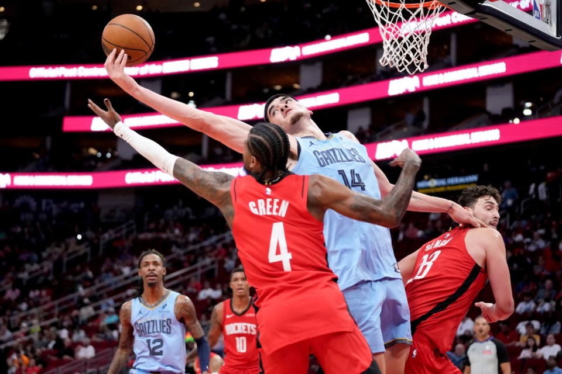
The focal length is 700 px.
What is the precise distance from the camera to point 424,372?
4.53 m

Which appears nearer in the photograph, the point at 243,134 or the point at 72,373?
the point at 243,134

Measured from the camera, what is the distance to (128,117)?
94.0 feet

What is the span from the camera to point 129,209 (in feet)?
99.1

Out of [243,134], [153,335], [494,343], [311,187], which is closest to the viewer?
[311,187]

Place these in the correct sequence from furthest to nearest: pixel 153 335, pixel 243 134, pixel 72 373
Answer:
pixel 72 373 → pixel 153 335 → pixel 243 134

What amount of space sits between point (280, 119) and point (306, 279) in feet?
4.57

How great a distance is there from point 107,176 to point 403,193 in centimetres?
2665

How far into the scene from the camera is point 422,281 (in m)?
4.71

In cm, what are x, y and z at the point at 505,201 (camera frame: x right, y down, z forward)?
(615, 39, 1928)

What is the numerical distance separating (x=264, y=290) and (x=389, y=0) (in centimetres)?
558

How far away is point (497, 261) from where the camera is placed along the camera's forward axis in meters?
4.52

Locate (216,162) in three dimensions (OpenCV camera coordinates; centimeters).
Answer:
(-248, -94, 2720)

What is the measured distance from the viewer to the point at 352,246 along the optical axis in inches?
153

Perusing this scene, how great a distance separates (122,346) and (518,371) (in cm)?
746

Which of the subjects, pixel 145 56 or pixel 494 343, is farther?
pixel 494 343

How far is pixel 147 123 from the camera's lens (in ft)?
93.8

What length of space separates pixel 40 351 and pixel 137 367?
42.4 ft

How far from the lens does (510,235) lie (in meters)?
17.5

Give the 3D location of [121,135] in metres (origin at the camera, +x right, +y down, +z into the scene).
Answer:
(-0.92, -0.30, 4.05)

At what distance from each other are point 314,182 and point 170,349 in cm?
390

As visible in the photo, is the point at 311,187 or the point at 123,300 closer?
the point at 311,187

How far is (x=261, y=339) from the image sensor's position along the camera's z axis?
322 cm
